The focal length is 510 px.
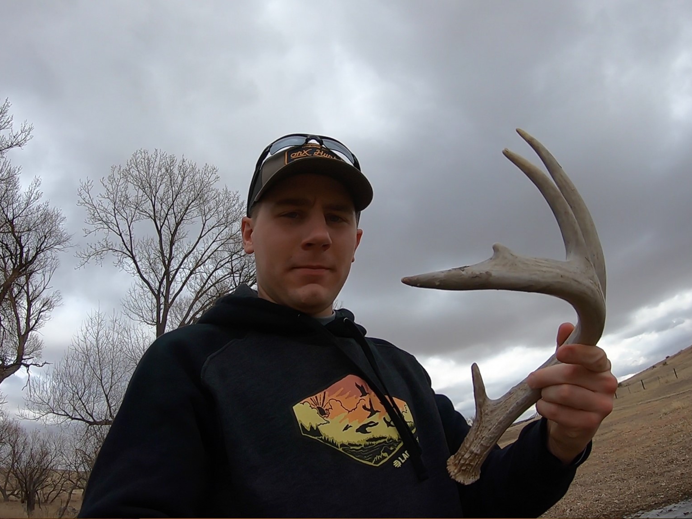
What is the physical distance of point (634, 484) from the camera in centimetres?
1516

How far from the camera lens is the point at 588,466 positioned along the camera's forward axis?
70.2 feet

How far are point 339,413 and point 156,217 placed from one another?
1951 centimetres

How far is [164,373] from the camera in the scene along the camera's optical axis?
172 centimetres

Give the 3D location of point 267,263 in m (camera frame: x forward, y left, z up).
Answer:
(2.11, 0.32, -0.02)

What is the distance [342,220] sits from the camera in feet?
7.07

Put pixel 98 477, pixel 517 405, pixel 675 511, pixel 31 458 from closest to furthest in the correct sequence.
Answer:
pixel 98 477 → pixel 517 405 → pixel 675 511 → pixel 31 458

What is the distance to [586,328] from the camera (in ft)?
5.66

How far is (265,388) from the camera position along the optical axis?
1.85 metres

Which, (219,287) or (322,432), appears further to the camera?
(219,287)

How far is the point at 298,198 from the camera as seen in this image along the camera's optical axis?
2084 mm

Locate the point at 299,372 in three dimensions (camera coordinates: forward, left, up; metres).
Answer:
(1.97, 0.18, -0.43)

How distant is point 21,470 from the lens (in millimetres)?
38368

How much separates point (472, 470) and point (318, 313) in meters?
0.88

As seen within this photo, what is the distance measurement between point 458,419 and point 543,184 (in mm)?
1274

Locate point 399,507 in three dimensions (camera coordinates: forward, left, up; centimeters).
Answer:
(175, -18, -85)

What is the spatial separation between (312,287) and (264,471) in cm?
72

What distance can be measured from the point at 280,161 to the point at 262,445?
113 cm

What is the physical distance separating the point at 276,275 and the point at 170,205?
759 inches

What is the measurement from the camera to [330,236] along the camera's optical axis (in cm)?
204

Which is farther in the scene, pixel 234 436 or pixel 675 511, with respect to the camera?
pixel 675 511

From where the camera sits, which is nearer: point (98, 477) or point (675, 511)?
point (98, 477)

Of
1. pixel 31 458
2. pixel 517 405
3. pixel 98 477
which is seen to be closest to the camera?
pixel 98 477
